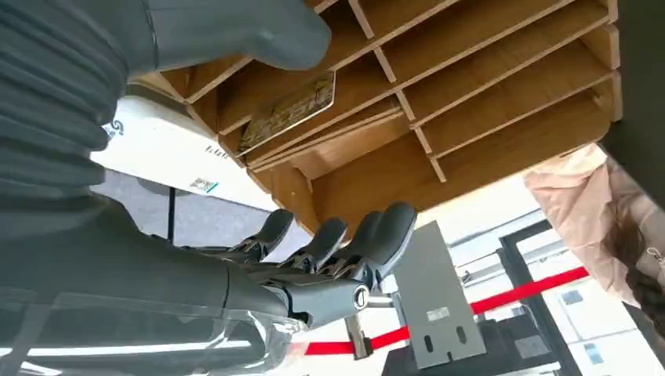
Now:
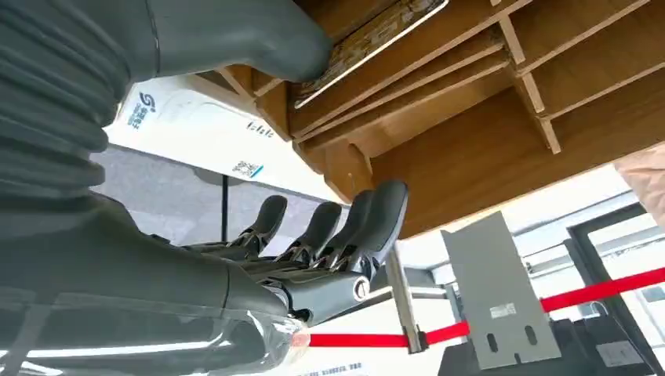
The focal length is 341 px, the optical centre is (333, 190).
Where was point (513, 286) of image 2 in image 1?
[446, 292]
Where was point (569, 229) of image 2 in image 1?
[501, 239]
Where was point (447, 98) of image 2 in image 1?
[370, 136]
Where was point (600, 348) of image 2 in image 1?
[517, 342]
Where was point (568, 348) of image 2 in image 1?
[492, 344]
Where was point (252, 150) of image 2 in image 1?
[208, 169]
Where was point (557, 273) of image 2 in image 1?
[492, 280]
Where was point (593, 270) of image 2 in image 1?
[520, 276]
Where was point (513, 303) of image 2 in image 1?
[446, 307]
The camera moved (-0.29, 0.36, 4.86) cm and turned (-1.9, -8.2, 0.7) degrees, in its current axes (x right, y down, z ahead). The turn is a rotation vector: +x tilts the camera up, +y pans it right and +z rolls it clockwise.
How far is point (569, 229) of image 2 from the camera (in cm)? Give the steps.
Match in image 1: (501, 239)
Lens distortion: small
Without the rotation = (501, 239) rotated by (1.9, 8.2, -0.7) degrees = (566, 229)
Parallax in x = 566 - 569 = -3 px, too small to triangulate
Depth by eye: about 288.1 cm
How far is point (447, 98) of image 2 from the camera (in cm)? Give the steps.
Match in image 1: (370, 136)
Lens distortion: small
Without the rotation = (370, 136) rotated by (1.9, 8.2, -0.7) degrees = (420, 122)
Parallax in x = 420 - 447 = -27 px
Pixels from centre = 420 - 333 = 87 px
Depth = (focal length * move right - pixels from centre * move ahead) / parallax = (341 * (-0.29) - 87 * 4.86) / (-27) = (-98.89 - 422.82) / (-27) = -521.71 / (-27) = 19.3 cm
